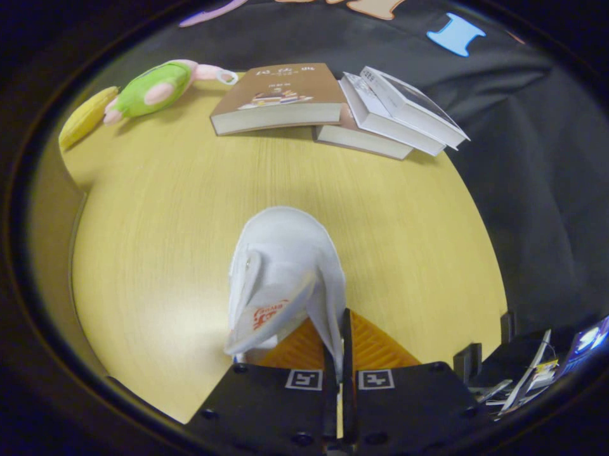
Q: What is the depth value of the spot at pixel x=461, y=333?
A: 19.5 centimeters
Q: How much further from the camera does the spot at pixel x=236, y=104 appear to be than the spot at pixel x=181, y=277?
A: 5.7 centimeters
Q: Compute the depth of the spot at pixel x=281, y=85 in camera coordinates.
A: 24.4 centimeters
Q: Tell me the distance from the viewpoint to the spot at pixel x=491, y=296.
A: 24.6 centimeters
